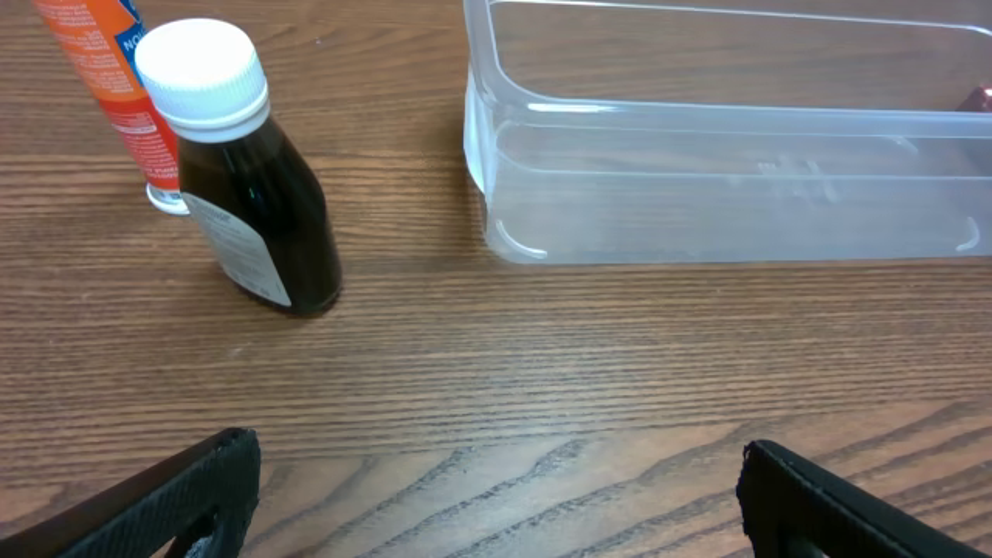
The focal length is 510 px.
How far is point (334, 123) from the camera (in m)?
0.282
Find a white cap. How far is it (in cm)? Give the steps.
Location: (197, 64)
Endpoints: (152, 98), (257, 61)
Apparent size = √((257 − 152)² + (98 − 61)²) = 111 px
Real size ≈ 2.8 cm
Depth = focal length × real size ÷ apparent size = 510 × 2.8 ÷ 111 = 12.9 cm
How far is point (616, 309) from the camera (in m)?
0.233
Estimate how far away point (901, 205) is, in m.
0.232
